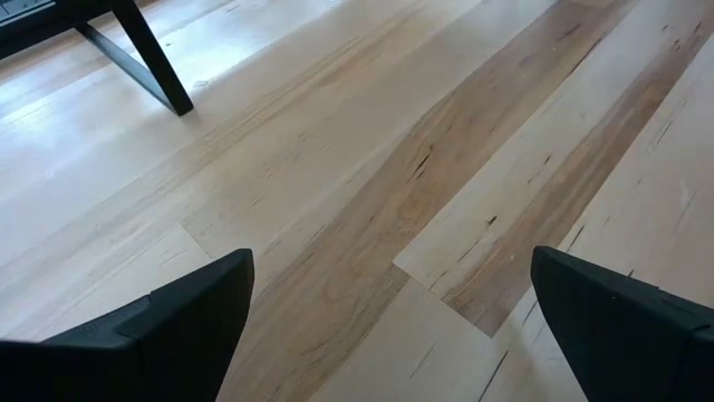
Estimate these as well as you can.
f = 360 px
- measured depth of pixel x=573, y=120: 0.180 m
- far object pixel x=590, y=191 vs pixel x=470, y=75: Pixel x=470, y=75
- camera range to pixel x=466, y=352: 0.121 m
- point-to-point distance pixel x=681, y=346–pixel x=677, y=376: 0.006 m
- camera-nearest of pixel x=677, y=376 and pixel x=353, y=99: Pixel x=677, y=376
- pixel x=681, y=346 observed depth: 0.062 m
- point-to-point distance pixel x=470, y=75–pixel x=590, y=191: 0.096 m
